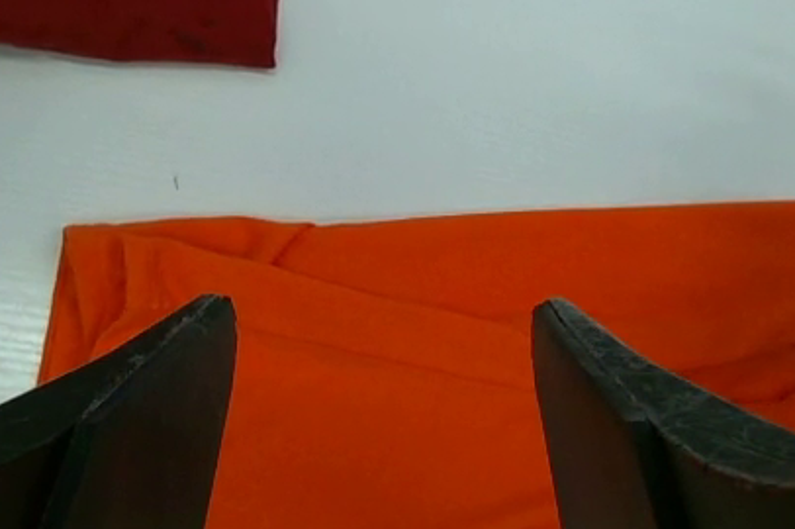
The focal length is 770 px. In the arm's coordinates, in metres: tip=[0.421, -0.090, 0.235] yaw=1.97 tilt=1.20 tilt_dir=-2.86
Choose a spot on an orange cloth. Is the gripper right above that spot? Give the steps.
Orange cloth: at (384, 469)
Spot straight below the gripper: (266, 394)
Offset right in the image ≈ 0.056 m
Offset up in the image ≈ -0.032 m
Image right, in the arm's axes = (cos(yaw), sin(yaw)) = (cos(1.97), sin(1.97)) = (-0.389, 0.921)
Image up, in the arm's axes = (-sin(yaw), cos(yaw)) = (-0.921, -0.389)
Move = offset right × image right + offset up × image up = 0.056 × (-0.389, 0.921) + (-0.032) × (-0.921, -0.389) = (0.008, 0.064) m
Goal = tip + move = (0.421, -0.090) + (0.008, 0.064) = (0.429, -0.026) m
Distance to move = √(0.008² + 0.064²) = 0.064 m
Lined up (within 0.02 m)? 0.064 ≥ 0.02, so no
